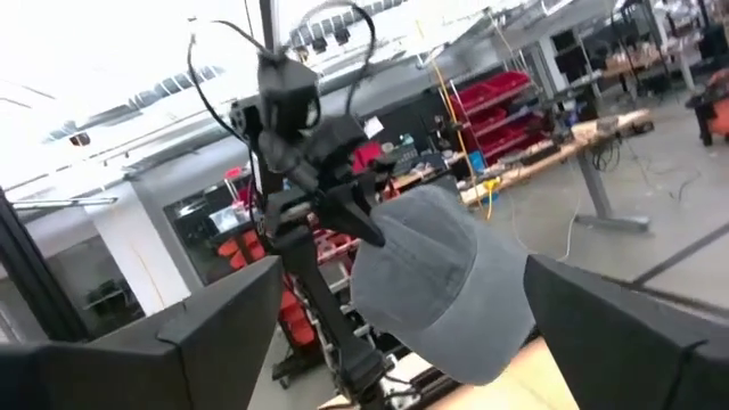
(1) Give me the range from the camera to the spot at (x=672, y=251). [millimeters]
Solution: Its depth is about 2250 mm.
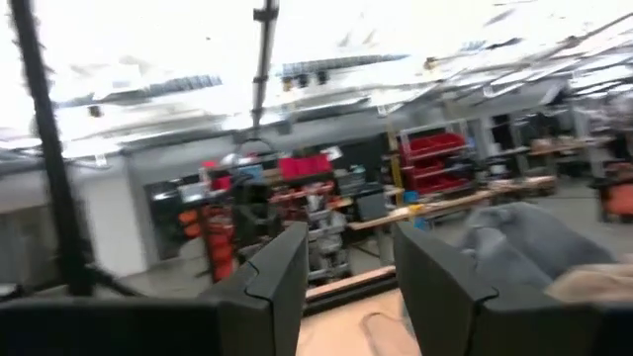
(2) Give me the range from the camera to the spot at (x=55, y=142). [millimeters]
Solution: Its depth is about 654 mm.
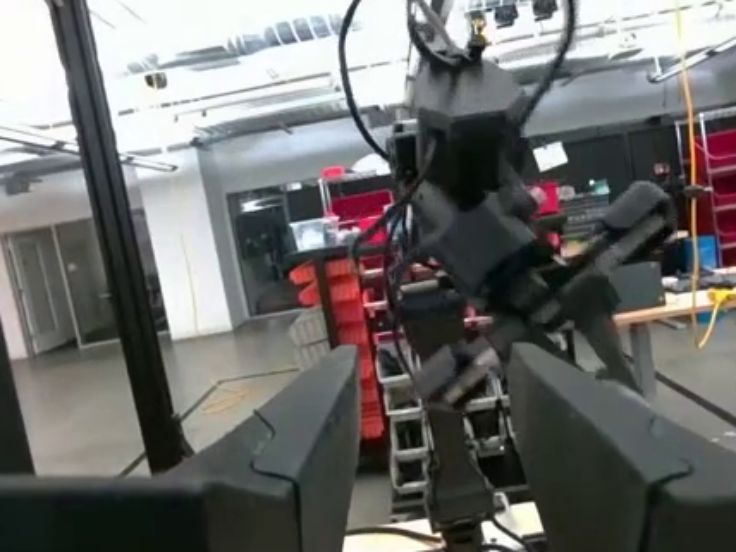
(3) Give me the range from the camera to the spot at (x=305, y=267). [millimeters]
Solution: Its depth is about 2904 mm.
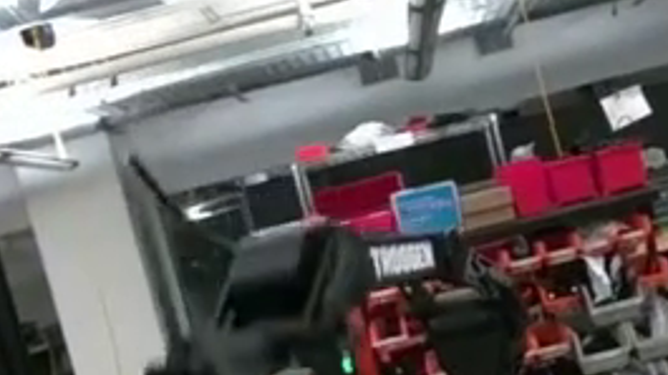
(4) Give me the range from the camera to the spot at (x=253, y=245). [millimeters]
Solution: Its depth is about 525 mm.
